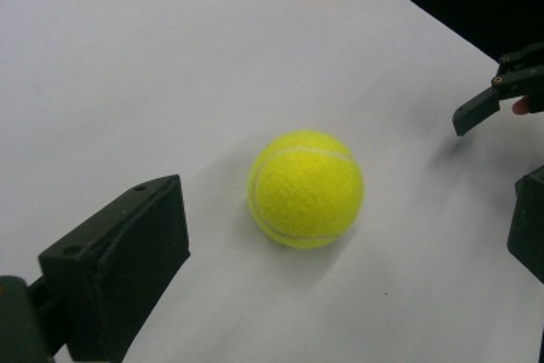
How wide is the ball, for grasping purposes? Round it. Don't use digits.
=> Six centimetres.
